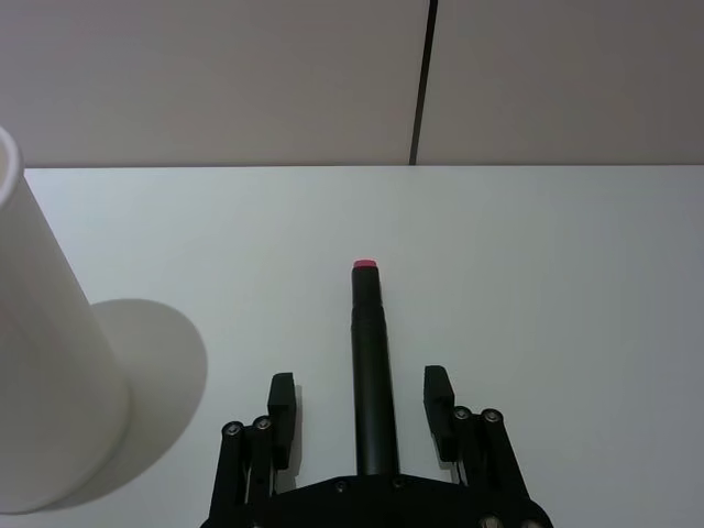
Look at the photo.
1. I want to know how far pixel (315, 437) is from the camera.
About 171 millimeters from the camera.
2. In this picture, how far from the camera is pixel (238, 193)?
It's roughly 262 millimeters from the lens.
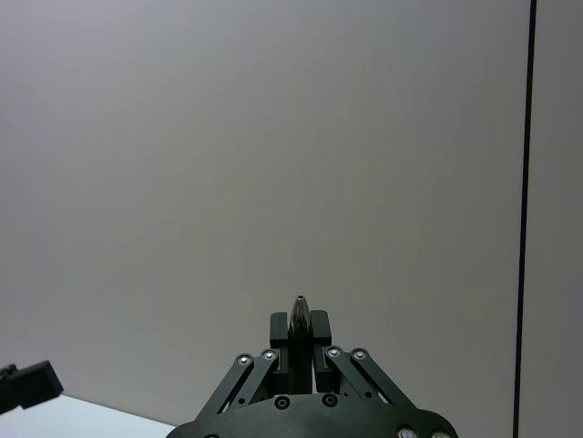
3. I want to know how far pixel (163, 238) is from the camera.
About 443 millimeters from the camera.
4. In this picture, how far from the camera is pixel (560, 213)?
It's roughly 283 millimeters from the lens.
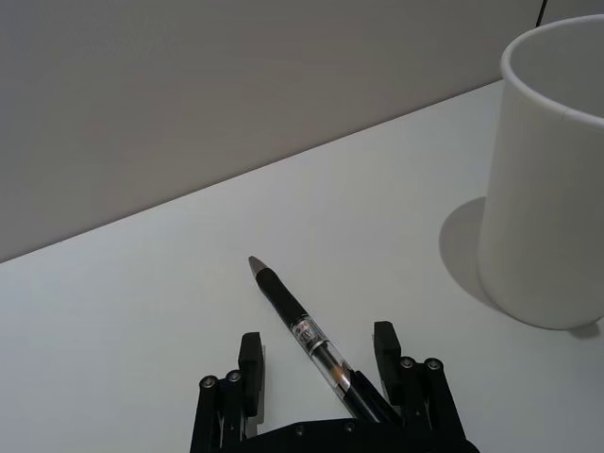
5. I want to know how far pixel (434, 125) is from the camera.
About 291 millimeters from the camera.
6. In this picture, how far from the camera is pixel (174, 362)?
It's roughly 178 millimeters from the lens.
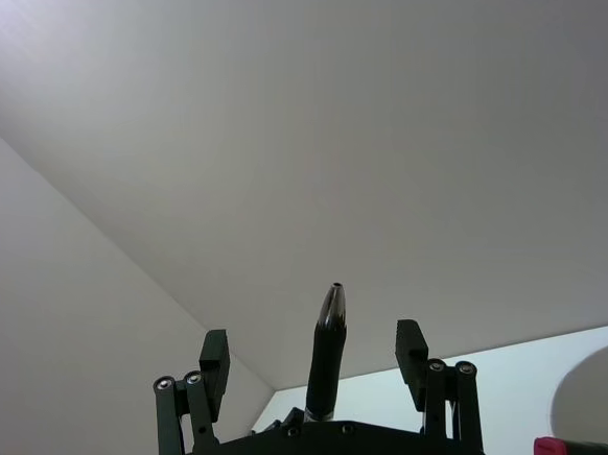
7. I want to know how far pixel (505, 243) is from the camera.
About 379 millimeters from the camera.
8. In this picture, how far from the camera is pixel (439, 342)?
It's roughly 509 millimeters from the lens.
